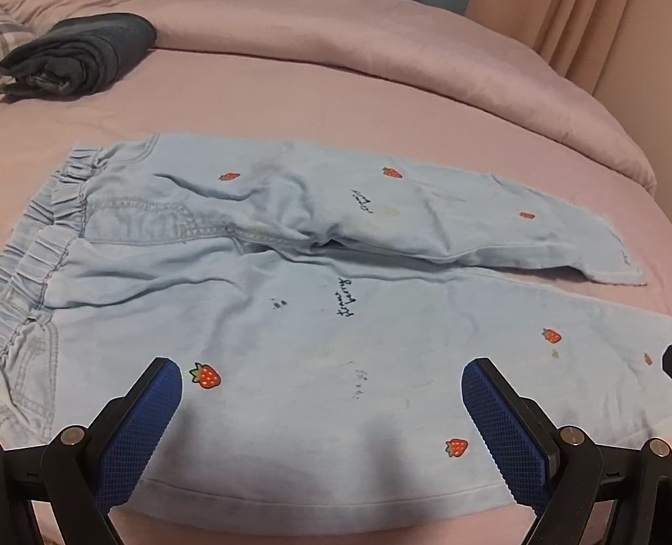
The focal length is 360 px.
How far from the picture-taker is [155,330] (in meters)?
0.186

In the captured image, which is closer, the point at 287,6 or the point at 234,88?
the point at 234,88

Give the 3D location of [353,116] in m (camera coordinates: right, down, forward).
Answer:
(0.025, -0.205, 0.438)

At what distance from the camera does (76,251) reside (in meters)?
0.192

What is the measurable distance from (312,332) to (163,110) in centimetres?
34.1

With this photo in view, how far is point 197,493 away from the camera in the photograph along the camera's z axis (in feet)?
0.459

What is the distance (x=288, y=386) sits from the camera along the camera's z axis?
0.186 m

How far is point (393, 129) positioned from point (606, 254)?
334 mm

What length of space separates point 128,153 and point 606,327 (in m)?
0.485

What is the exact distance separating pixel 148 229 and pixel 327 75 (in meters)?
0.436

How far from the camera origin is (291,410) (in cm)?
17.8

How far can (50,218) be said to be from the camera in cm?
20.2

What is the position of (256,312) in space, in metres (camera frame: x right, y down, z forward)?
(-0.046, 0.024, 0.203)

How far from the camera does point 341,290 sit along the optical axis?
0.758 ft

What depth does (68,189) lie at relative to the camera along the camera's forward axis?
21.4 centimetres

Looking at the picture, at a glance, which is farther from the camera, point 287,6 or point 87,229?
point 287,6

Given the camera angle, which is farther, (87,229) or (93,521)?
(87,229)

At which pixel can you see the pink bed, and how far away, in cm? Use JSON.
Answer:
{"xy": [303, 117], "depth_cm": 40.6}
